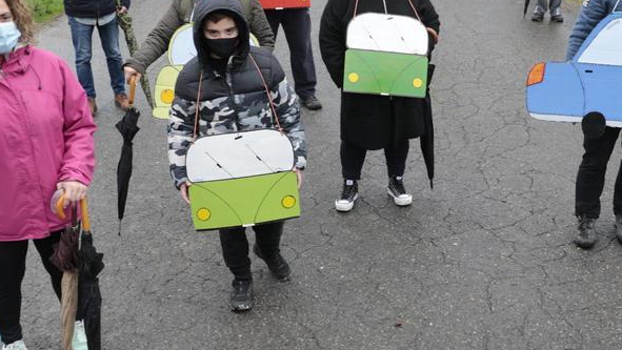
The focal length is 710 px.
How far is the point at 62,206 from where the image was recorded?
3.12 m

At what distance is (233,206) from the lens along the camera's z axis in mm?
3693

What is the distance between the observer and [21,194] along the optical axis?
125 inches

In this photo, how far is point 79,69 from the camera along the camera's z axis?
697cm

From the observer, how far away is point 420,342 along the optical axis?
12.3ft

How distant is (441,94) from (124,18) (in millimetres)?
3218

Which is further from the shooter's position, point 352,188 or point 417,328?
point 352,188

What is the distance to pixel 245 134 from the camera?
11.9 feet

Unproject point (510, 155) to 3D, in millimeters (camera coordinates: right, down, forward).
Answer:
(1657, -165, 5812)

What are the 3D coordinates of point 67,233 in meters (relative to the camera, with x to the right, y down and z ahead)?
(-1.06, 0.26, 3.20)

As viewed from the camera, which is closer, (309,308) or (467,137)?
(309,308)

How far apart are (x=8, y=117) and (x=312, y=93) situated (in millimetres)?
4173

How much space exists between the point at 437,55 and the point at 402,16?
3878 mm

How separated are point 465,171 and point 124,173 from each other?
8.67 ft

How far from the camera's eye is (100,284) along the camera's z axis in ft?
14.5

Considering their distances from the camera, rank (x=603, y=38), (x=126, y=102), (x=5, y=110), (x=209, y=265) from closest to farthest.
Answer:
(x=5, y=110) < (x=603, y=38) < (x=209, y=265) < (x=126, y=102)

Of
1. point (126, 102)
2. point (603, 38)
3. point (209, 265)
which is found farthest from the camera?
point (126, 102)

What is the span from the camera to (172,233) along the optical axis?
16.2 ft

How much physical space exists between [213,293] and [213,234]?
668 millimetres

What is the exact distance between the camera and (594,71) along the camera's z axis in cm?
385

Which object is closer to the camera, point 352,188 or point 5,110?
point 5,110

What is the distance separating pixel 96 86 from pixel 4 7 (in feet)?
15.9

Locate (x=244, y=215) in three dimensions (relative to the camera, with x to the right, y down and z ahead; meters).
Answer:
(-0.34, 0.21, 3.73)
